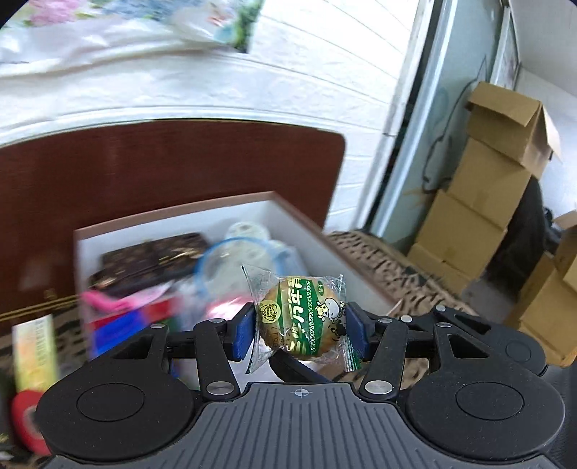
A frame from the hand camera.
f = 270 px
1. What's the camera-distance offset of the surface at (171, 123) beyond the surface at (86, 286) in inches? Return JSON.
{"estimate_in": 2.6}
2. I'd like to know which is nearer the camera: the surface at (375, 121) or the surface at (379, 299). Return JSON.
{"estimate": "surface at (379, 299)"}
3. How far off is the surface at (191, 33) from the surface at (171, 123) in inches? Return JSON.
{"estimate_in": 4.5}
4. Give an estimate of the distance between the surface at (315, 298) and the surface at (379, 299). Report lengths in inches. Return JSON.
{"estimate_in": 7.7}
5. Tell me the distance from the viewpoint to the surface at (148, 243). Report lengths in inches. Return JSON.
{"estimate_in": 11.5}
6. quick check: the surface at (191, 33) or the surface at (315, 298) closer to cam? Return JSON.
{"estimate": "surface at (315, 298)"}
